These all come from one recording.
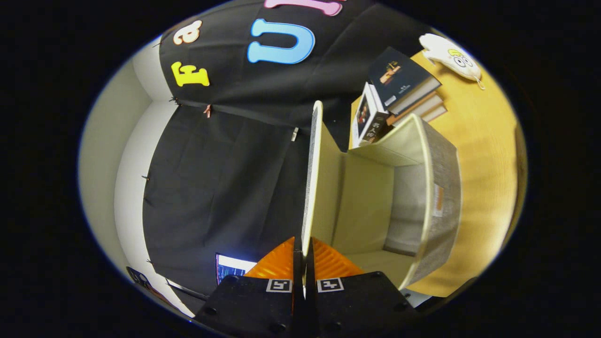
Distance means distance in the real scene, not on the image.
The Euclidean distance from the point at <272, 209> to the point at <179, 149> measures 0.899 m.
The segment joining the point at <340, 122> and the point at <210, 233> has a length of 1.224 m.
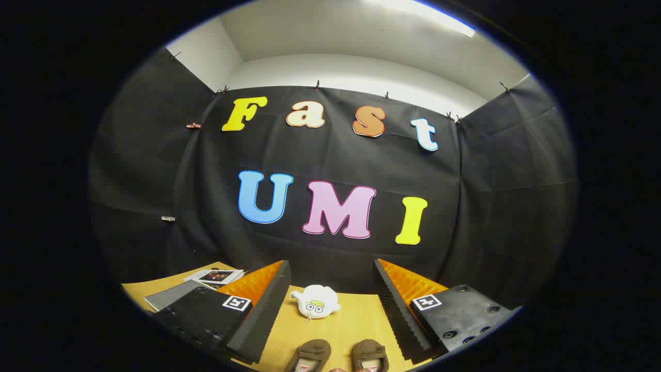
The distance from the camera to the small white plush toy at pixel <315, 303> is 0.465 m.
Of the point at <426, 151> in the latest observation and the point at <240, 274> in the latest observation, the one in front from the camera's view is the point at <240, 274> in the latest observation.
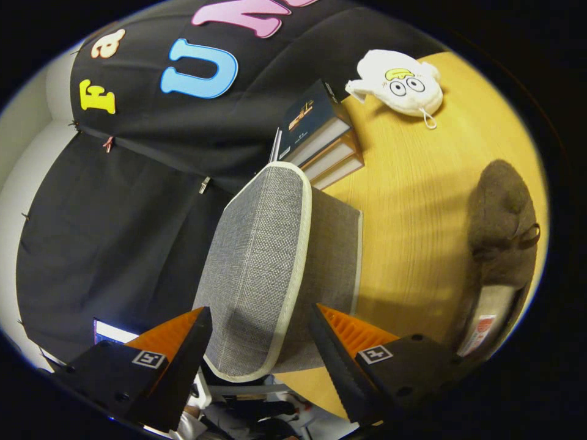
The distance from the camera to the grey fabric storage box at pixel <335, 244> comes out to 0.257 m.
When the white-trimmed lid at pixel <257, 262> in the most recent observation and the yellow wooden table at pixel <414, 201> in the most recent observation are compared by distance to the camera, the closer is the white-trimmed lid.
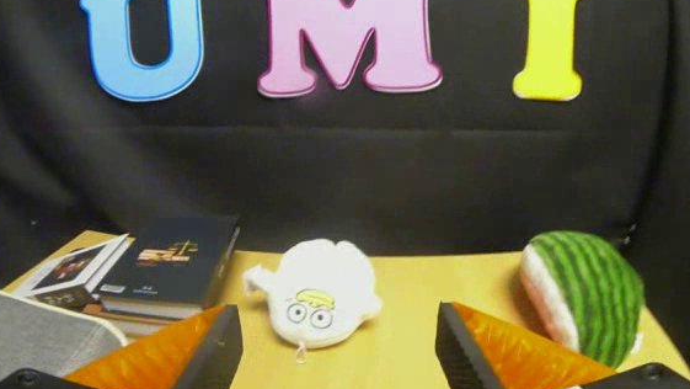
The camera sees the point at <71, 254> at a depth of 0.645 m.
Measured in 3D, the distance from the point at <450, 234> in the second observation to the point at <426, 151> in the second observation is 0.642 m.
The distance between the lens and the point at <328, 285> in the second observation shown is 0.803 m.
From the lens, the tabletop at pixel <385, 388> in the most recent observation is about 0.445 m away.
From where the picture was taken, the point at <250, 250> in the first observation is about 0.869 m away.
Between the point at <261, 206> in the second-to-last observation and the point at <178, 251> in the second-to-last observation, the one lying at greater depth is the point at <178, 251> in the second-to-last observation.
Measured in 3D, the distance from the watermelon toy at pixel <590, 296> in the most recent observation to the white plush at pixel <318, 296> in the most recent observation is 0.338 m.
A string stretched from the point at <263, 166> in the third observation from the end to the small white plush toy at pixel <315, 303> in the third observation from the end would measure 0.826 m.
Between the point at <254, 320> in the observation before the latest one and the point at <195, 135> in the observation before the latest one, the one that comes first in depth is the point at <254, 320> in the observation before the latest one.
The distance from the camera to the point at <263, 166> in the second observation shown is 0.906 m.
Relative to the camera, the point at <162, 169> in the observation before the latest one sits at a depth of 0.969 m.
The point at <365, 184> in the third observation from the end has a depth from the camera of 0.903 m.
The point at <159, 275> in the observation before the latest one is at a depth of 0.820 m.
